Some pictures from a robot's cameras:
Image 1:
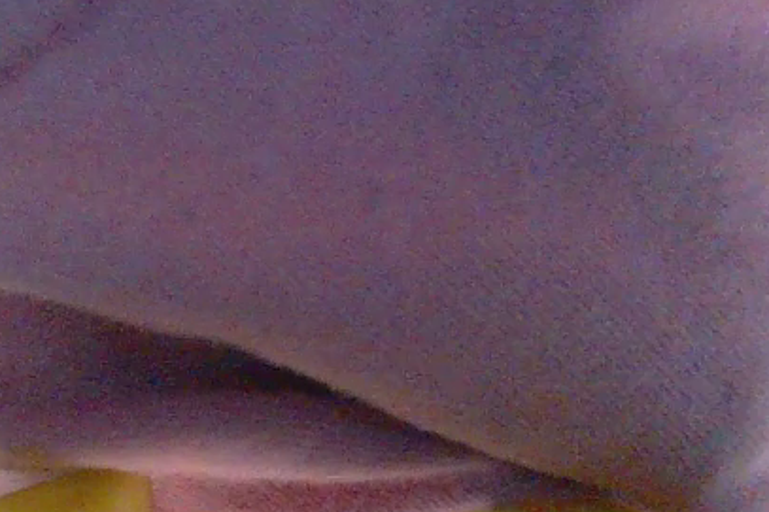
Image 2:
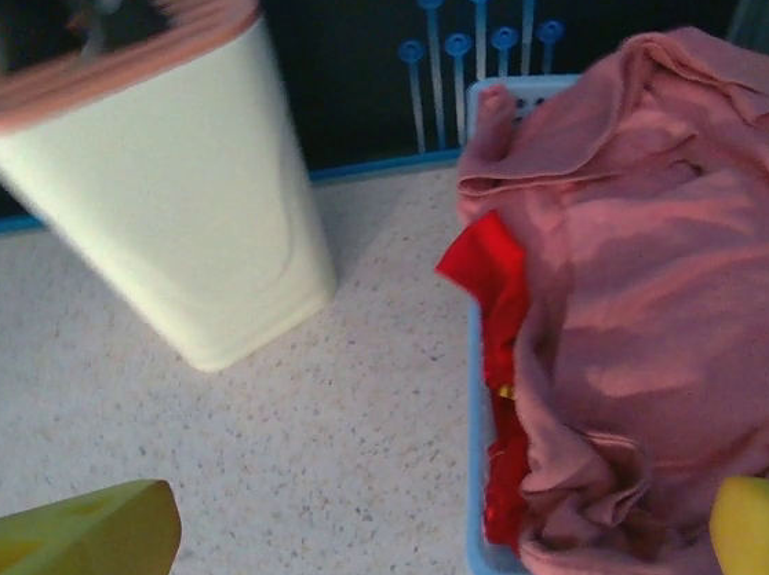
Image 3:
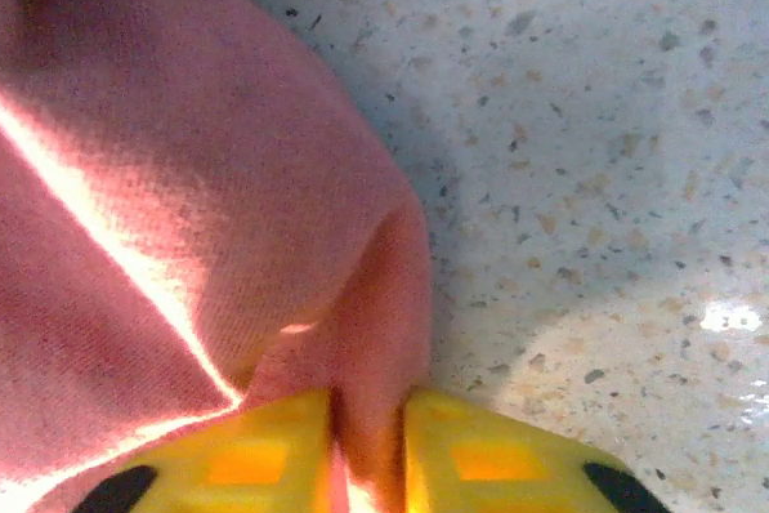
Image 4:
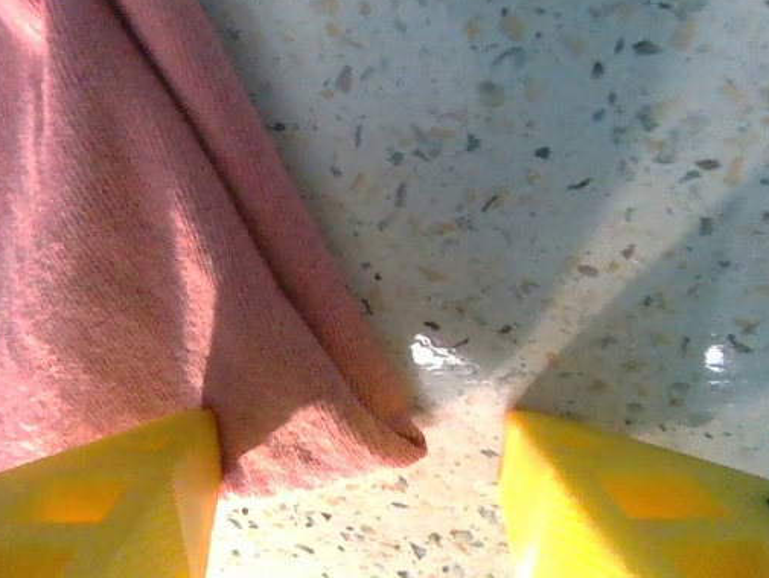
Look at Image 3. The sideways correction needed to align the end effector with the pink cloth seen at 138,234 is 3.3 cm left.
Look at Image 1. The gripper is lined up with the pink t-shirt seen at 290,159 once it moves 0.1 cm left and 4.8 cm up.
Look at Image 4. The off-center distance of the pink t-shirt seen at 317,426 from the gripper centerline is 0.6 cm left.
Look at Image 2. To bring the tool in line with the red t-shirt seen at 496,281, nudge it right.
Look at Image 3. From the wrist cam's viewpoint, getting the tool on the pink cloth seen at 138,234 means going up.
